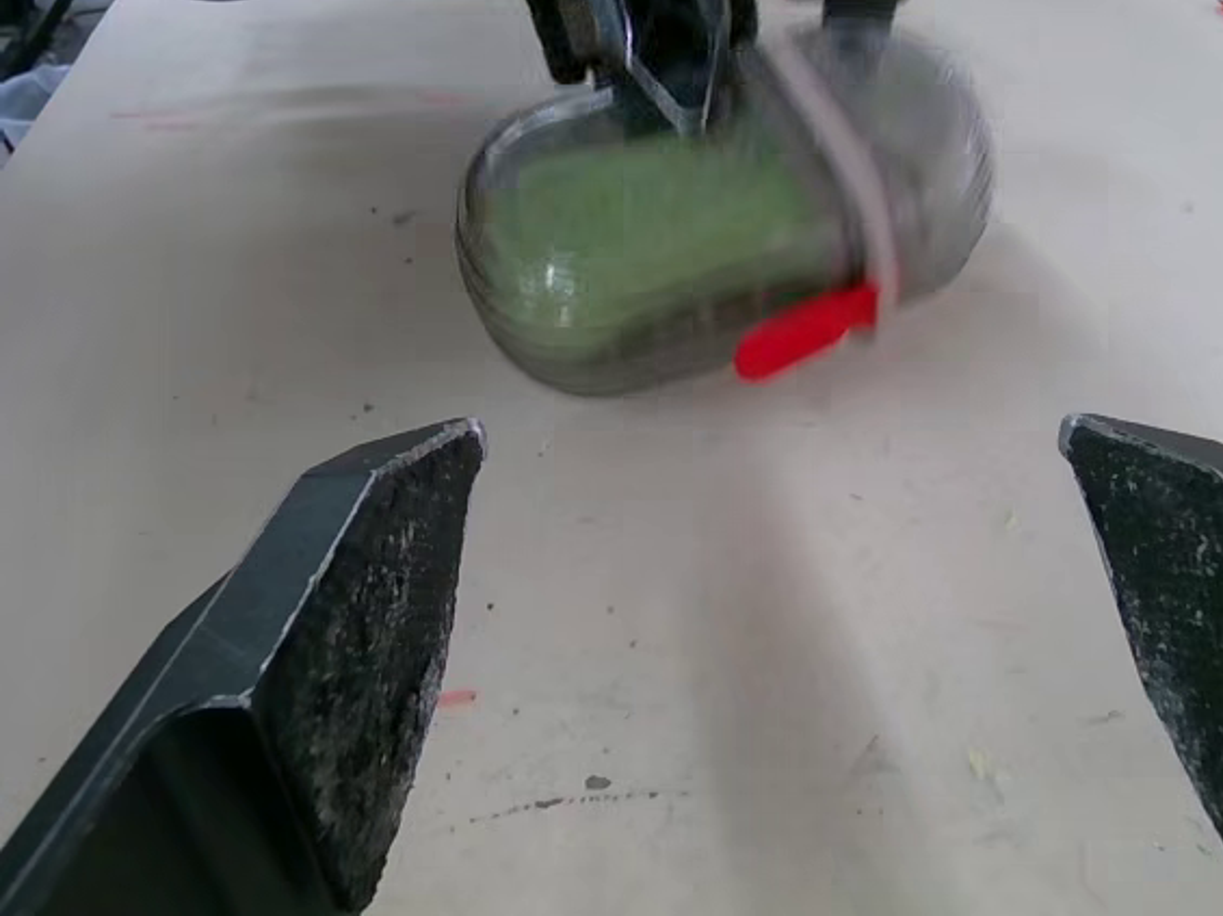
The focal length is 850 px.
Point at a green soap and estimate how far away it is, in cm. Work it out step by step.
Position in the image: (609, 234)
Endpoints: (488, 278), (804, 188)
Apparent size = √((804 - 488)² + (278 - 188)²) = 329 px
Physical size ≈ 6.8 cm
Distance from the camera = focal length · physical size / apparent size = 850 · 6.8 / 329 = 17.6 cm
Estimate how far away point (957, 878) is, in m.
0.129
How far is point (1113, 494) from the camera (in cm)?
9.1
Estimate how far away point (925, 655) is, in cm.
15.7
